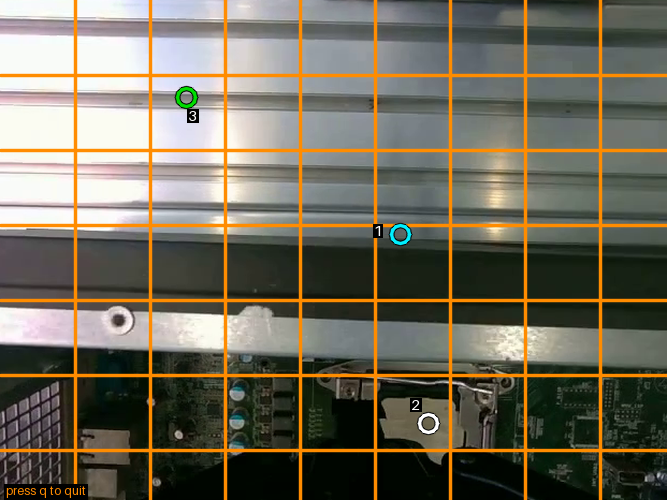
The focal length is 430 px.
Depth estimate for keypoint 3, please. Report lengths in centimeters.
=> about 24.1 centimeters
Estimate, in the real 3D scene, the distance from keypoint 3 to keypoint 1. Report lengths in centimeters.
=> about 14.6 centimeters
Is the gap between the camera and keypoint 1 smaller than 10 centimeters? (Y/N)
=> N
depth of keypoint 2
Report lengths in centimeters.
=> about 21.6 centimeters
